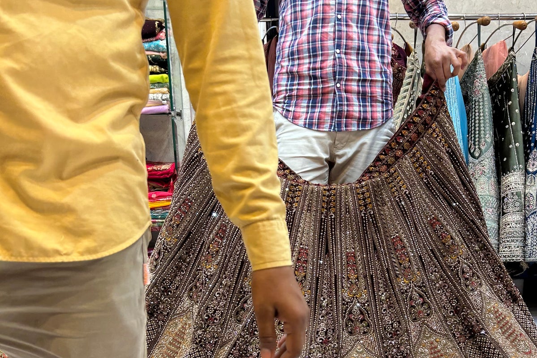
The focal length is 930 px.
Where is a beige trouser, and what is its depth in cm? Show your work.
Position in the image: (329, 150)
Endpoints: (279, 149), (380, 150)
Size in the image = √((380 - 279)² + (150 - 149)²) = 101 px
True size ≈ 29.0 cm
Distance = focal length · true size / size in the image = 930 · 29.0 / 101 = 267.0 cm
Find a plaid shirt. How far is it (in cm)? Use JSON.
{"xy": [339, 4], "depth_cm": 267.2}
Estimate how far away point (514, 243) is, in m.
3.864
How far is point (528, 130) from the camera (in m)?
3.939
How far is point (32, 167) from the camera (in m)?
1.372
